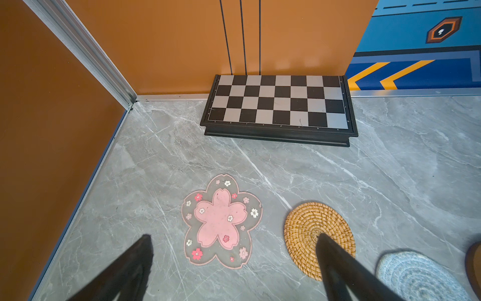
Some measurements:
Teleop here, how wide is the pink-blossom coaster near column 221, row 211 so I can set the jaws? Measure in inches. Return JSON.
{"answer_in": 5.6}
Distance from the round rattan coaster near column 313, row 218 to the light-blue crochet coaster near column 414, row 277? Measure in inches. Return JSON.
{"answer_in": 5.7}
